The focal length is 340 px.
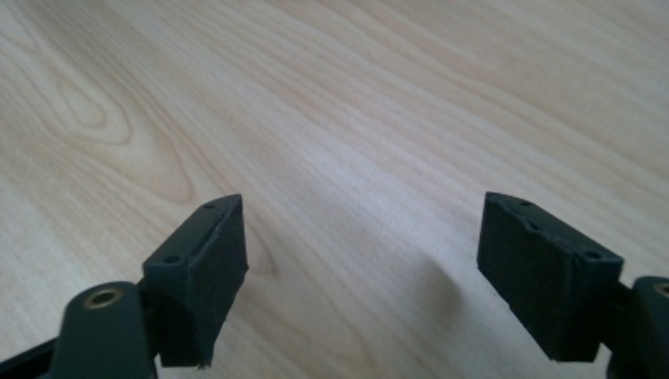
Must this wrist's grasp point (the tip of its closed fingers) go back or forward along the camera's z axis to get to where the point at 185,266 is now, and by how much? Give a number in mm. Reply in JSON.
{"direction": "back", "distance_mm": 50}

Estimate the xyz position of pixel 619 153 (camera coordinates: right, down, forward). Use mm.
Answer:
(121, -15, 145)

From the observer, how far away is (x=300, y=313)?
0.351ft

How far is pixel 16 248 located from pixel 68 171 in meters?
0.03

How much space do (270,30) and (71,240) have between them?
0.12 meters

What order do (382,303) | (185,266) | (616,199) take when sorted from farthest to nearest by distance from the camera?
(616,199), (382,303), (185,266)

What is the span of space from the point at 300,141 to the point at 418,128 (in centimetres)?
5.0

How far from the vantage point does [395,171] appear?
0.438ft

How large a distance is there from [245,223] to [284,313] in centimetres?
3.3

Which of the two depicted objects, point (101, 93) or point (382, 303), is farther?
point (101, 93)

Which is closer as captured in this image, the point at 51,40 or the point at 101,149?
the point at 101,149

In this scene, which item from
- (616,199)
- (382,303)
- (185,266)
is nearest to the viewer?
(185,266)

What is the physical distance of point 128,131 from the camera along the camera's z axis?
134 millimetres

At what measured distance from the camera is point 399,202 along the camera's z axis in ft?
0.42

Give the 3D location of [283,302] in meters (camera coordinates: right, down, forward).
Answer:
(-0.016, 0.036, 0.108)

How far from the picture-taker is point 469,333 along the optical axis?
0.11m

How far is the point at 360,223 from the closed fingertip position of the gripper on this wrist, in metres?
0.01

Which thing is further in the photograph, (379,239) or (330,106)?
(330,106)

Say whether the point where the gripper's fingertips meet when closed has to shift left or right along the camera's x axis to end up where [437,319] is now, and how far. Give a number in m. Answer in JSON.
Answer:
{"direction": "right", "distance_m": 0.024}

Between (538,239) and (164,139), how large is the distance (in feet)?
0.42

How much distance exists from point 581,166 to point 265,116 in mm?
132

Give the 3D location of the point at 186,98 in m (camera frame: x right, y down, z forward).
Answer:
(-0.062, -0.038, 0.143)

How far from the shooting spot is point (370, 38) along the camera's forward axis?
0.17 metres

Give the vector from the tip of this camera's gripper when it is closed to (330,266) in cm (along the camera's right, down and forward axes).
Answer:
(-1.0, 1.9, 0.2)

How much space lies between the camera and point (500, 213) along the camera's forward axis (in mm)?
85

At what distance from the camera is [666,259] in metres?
0.12

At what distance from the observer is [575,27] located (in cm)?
18.3
